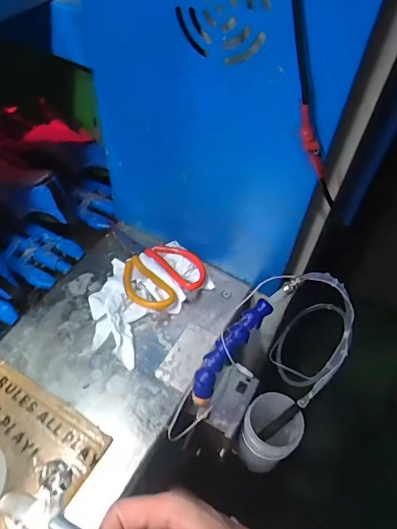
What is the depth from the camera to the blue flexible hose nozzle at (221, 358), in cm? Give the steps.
Edge pixels: (263, 299), (192, 398)
Actual size across the view ≈ 13.6 cm
Size in pixels = √((263 - 192)² + (398 - 299)²) = 122 px
Focal length ≈ 410 px
Depth = focal length · actual size / size in pixels = 410 · 13.6 / 122 = 45.7 cm
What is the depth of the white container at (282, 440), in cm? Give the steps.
Edge pixels: (268, 392), (268, 471)
Actual size across the view ≈ 10.4 cm
Size in pixels = 471 - 392 = 79 px
Depth = focal length · actual size / size in pixels = 410 · 10.4 / 79 = 54.0 cm
